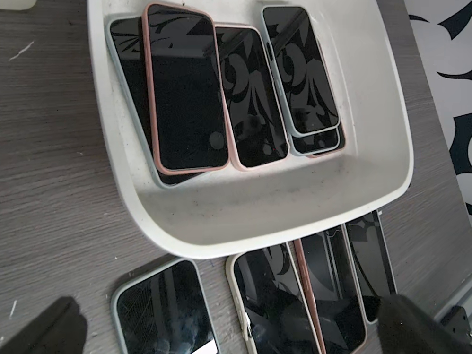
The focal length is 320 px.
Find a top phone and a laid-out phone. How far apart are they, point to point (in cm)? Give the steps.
Top phone: pixel (310, 107), depth: about 37.9 cm
Laid-out phone: pixel (171, 352), depth: about 25.3 cm
Difference in the image plane: about 24.1 cm
Depth difference = 37.9 - 25.3 = 12.6 cm
Total distance = sqrt(difference in the image plane^2 + depth difference^2) = sqrt(24.1^2 + 12.6^2) = 27.2 cm
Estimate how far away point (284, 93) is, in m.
0.36
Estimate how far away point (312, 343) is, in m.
0.33
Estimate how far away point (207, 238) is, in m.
0.23
